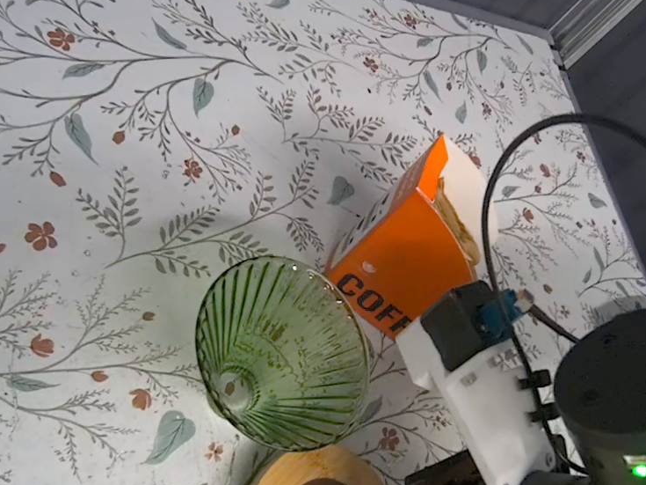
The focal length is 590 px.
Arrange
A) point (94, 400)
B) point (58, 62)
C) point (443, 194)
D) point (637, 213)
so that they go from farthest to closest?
1. point (637, 213)
2. point (58, 62)
3. point (443, 194)
4. point (94, 400)

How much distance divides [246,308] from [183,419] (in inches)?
2.85

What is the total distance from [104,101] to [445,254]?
23.4 cm

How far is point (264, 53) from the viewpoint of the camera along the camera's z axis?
0.497 meters

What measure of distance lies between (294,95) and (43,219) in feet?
0.725

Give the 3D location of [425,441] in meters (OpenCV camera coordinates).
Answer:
(0.074, 0.134, 0.406)

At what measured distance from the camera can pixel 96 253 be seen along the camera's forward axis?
0.352m

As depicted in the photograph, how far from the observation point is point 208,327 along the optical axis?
290mm

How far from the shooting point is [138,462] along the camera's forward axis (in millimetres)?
308

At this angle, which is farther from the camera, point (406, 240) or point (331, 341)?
point (406, 240)

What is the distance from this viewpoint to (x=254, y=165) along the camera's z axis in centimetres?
44.1

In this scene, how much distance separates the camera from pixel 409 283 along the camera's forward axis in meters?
0.388

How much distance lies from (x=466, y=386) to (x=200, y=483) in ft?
0.518

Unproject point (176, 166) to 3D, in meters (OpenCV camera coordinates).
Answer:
(-0.095, -0.042, 0.406)

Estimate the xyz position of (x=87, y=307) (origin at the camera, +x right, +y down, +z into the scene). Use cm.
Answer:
(-13.0, 3.6, 33.4)

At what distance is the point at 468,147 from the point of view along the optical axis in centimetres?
58.5

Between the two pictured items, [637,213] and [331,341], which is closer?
[331,341]

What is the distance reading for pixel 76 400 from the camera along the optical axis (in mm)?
308

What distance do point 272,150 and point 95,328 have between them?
0.187 metres

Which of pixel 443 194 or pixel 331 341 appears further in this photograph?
pixel 443 194

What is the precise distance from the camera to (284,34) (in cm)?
51.7

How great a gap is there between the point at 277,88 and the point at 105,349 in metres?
0.242

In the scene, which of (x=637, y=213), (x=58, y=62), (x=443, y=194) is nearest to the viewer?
(x=443, y=194)
